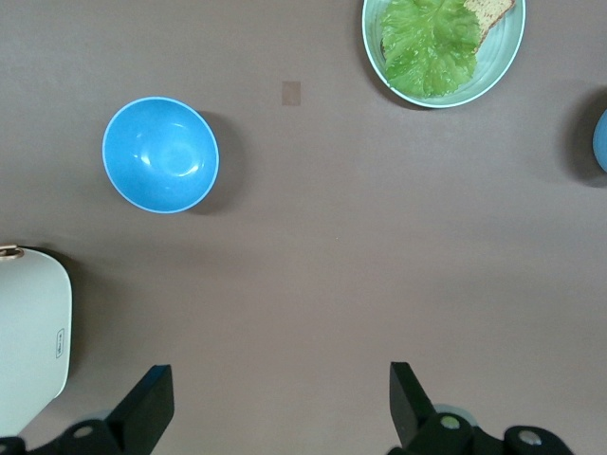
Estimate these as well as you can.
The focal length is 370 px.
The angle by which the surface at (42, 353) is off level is 88 degrees.
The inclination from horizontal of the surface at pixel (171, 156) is 1 degree.
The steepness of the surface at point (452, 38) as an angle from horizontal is 35 degrees.
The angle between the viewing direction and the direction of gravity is 13 degrees.
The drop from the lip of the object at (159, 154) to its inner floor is 5 cm.
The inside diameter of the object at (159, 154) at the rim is 12 cm.
